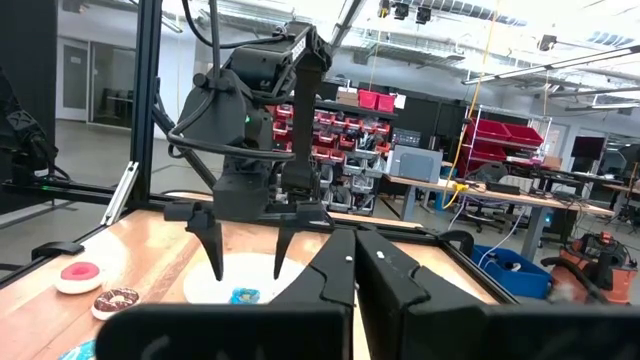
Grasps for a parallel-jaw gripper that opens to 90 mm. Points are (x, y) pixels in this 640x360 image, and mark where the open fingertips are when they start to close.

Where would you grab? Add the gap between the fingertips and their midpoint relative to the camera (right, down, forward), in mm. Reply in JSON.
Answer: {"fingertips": [[44, 288], [112, 279]], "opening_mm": 71, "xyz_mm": [-318, 134, 420]}

